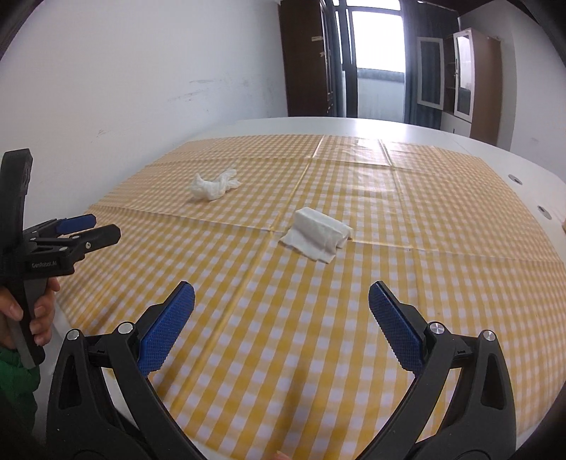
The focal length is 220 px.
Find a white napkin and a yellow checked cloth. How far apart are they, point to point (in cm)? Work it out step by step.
White napkin: pixel (315, 234), depth ≈ 27.5 cm
Yellow checked cloth: pixel (282, 358), depth ≈ 17.4 cm
Difference in the image plane ≈ 11.9 cm
Depth difference = 27.5 − 17.4 = 10.1 cm
Straight-line distance = √(difference in the image plane² + depth difference²) = √(11.9² + 10.1²) = 15.6 cm
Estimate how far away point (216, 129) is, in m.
1.001
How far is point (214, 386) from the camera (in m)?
0.152
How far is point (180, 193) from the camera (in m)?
0.448
